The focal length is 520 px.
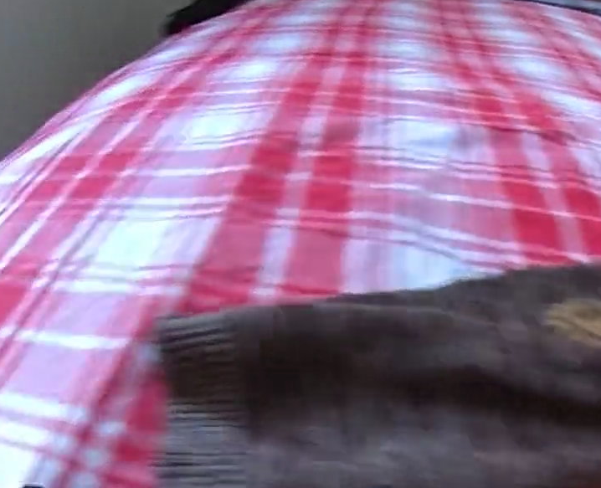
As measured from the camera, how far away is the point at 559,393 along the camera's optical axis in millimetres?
167

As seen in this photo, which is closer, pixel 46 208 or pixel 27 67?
pixel 46 208

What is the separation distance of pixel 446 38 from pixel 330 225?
53.5 cm

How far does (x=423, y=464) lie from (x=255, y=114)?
0.332 m

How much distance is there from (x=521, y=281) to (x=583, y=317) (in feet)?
0.115

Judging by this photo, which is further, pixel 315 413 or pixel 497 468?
pixel 315 413

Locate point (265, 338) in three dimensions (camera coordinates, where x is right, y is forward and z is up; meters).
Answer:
(-0.012, 0.180, -0.033)

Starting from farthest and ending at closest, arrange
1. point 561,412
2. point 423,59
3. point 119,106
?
point 423,59, point 119,106, point 561,412

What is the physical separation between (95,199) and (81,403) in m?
0.180

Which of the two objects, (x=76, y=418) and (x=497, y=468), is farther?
(x=76, y=418)

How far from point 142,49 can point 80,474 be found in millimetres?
1925

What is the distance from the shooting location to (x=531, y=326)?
20.3 centimetres

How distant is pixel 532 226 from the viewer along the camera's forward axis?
28.0cm

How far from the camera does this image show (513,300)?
0.224 meters

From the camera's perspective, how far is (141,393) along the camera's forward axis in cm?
18.6

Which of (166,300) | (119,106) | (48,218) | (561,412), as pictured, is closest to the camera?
(561,412)

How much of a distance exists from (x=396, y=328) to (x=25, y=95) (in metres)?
1.460

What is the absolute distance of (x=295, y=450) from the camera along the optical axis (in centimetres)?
16.0

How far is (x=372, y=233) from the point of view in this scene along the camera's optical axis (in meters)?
0.274

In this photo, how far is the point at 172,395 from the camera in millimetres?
177

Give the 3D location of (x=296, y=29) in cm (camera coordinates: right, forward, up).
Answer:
(0.7, 73.5, 32.8)

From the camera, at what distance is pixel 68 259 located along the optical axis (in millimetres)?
268

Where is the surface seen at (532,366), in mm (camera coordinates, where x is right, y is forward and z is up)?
(87, 173, -40)
